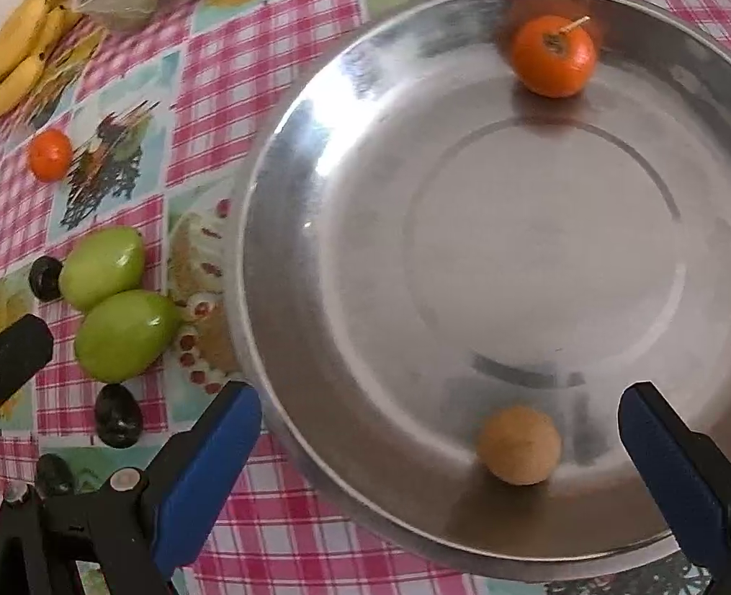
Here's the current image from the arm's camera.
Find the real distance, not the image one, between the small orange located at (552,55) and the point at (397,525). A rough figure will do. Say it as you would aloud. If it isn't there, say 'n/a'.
One hundred seventy-eight millimetres
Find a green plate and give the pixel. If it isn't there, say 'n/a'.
n/a
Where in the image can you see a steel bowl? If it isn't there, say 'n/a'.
(324,141)
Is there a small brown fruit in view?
Yes
